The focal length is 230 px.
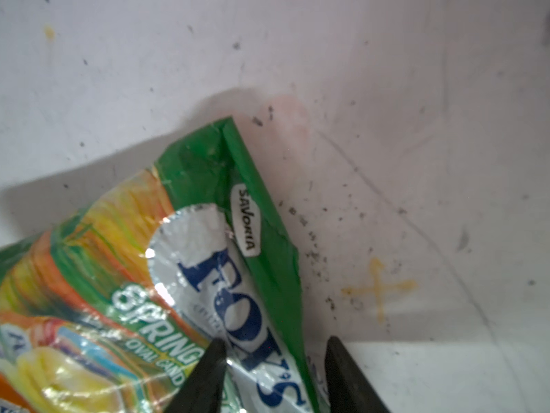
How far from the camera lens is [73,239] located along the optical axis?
7.7 centimetres

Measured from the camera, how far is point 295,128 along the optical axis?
0.077m

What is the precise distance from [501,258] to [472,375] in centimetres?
4.9

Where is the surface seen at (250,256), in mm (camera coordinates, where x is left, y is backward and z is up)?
(7, -71, -15)

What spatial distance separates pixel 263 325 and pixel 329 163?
0.177ft

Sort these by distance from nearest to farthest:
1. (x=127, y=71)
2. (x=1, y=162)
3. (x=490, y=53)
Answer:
1. (x=490, y=53)
2. (x=127, y=71)
3. (x=1, y=162)

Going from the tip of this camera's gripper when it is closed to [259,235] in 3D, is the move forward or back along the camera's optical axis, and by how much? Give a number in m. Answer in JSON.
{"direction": "back", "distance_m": 0.019}

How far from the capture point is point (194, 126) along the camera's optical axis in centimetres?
8.4

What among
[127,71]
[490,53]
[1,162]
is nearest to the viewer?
[490,53]

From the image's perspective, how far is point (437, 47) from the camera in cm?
6.4

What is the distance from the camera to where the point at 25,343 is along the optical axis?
0.087 metres

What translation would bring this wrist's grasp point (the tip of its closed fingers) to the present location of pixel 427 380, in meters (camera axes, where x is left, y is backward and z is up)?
(-0.065, -0.002, -0.013)

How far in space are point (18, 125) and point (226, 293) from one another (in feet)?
0.373

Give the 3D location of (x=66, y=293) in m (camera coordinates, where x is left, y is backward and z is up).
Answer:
(0.072, -0.079, -0.028)

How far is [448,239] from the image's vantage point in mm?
76

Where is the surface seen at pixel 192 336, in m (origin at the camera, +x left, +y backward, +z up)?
(0.029, -0.079, -0.043)

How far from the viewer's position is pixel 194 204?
0.068m

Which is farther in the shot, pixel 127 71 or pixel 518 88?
pixel 127 71

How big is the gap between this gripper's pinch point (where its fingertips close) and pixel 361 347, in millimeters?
38

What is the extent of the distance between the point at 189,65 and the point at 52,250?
76 millimetres

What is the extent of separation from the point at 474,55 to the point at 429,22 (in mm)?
14

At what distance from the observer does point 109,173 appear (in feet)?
0.318

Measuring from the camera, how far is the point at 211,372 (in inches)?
2.74

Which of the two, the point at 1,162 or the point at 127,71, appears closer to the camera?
the point at 127,71

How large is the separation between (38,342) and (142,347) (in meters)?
0.041

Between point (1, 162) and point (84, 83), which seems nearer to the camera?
point (84, 83)

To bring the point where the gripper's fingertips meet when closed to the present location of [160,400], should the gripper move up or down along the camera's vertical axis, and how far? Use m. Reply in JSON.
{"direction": "down", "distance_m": 0.020}
